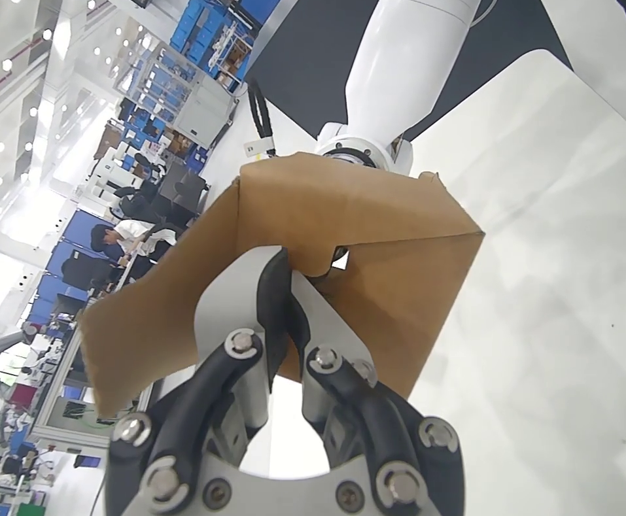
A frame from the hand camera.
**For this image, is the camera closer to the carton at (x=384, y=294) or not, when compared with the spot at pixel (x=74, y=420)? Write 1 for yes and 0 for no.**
1

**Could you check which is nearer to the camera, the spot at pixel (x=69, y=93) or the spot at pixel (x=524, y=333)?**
the spot at pixel (x=524, y=333)

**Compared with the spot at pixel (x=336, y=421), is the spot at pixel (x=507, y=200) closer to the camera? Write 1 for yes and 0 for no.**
0

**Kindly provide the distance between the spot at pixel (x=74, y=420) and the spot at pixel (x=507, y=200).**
about 3174 mm

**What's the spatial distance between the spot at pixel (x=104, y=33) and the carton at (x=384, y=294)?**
about 8001 mm

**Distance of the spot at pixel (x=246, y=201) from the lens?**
about 141 mm

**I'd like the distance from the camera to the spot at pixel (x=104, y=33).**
about 5562 mm

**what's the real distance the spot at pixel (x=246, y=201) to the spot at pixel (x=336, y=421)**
about 99 mm

